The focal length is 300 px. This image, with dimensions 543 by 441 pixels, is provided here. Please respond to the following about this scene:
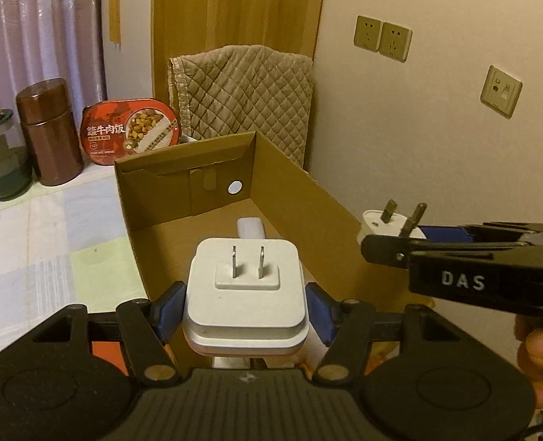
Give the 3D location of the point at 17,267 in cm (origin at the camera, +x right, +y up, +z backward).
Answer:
(-38.0, -7.3, -32.2)

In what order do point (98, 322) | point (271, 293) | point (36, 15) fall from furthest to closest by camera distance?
point (36, 15), point (271, 293), point (98, 322)

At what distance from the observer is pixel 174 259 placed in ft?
1.291

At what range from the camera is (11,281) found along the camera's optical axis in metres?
0.302

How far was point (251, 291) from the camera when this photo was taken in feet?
0.431

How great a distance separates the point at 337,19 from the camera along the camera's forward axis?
0.697 m

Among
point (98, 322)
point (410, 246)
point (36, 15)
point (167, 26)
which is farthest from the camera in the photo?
point (36, 15)

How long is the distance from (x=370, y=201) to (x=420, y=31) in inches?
20.15

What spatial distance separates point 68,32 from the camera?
892 mm

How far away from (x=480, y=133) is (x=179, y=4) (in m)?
0.721

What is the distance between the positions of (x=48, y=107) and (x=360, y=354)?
0.564 meters

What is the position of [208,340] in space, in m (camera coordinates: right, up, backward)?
(-0.027, -0.053, -0.123)

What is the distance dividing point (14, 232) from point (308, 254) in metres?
0.486

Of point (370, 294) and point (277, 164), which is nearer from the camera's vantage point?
point (370, 294)

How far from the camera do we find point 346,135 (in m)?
0.854

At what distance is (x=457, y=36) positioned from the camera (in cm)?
47.2

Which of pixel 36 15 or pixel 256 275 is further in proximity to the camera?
pixel 36 15

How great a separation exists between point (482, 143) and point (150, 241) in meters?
0.700

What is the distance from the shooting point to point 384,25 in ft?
1.969

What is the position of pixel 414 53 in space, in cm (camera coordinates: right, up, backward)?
(35.7, 39.8, -57.9)

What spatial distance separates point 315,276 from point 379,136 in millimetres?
534

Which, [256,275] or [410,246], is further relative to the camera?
[410,246]

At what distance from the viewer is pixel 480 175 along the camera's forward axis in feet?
1.847
